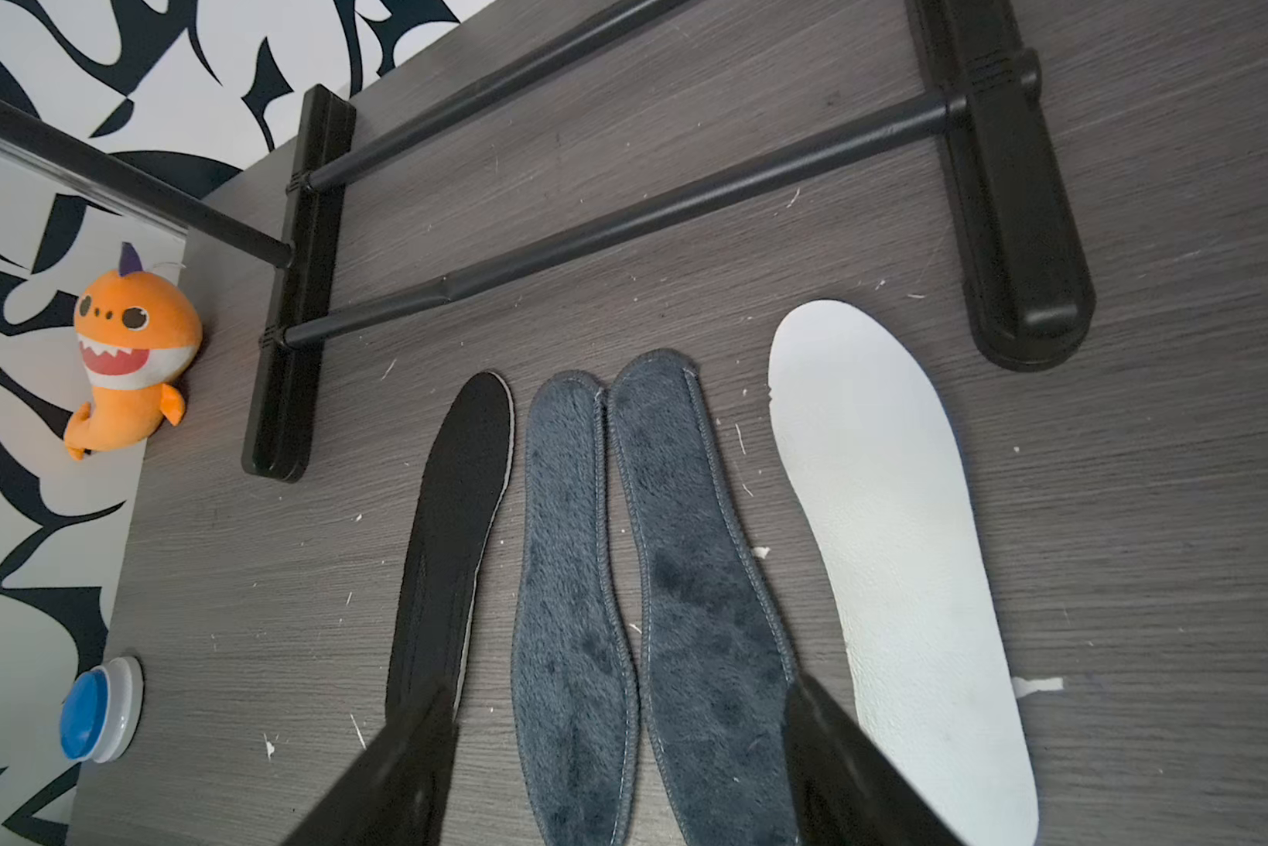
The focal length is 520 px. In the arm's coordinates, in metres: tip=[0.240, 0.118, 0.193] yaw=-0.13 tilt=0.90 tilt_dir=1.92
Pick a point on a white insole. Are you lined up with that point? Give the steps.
White insole: at (863, 431)
Where the gripper would land, going straight down: (824, 626)
Gap right in the image ≈ 0.029 m
Gap up in the image ≈ 0.082 m
Image right, in the arm's axes = (cos(yaw), sin(yaw)) = (cos(-0.13), sin(-0.13)) = (0.992, -0.130)
Image up, in the arm's axes = (-sin(yaw), cos(yaw)) = (0.130, 0.992)
Move = gap right × image right + gap up × image up = 0.029 × (0.992, -0.130) + 0.082 × (0.130, 0.992) = (0.039, 0.078) m
Target = tip + move = (0.240, 0.118) + (0.039, 0.078) = (0.279, 0.196) m
Distance to move = √(0.039² + 0.078²) = 0.087 m
Lined up (within 0.02 m)? 0.087 ≥ 0.02, so no
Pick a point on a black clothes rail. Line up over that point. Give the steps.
Black clothes rail: at (1028, 286)
Where the gripper would land, going straight down: (824, 626)
Gap right in the image ≈ 0.096 m
Gap up in the image ≈ 0.121 m
Image right, in the arm's axes = (cos(yaw), sin(yaw)) = (cos(-0.13), sin(-0.13)) = (0.992, -0.130)
Image up, in the arm's axes = (-sin(yaw), cos(yaw)) = (0.130, 0.992)
Move = gap right × image right + gap up × image up = 0.096 × (0.992, -0.130) + 0.121 × (0.130, 0.992) = (0.111, 0.108) m
Target = tip + move = (0.240, 0.118) + (0.111, 0.108) = (0.351, 0.226) m
Distance to move = √(0.111² + 0.108²) = 0.155 m
Already lined up (within 0.02 m)? 0.155 ≥ 0.02, so no
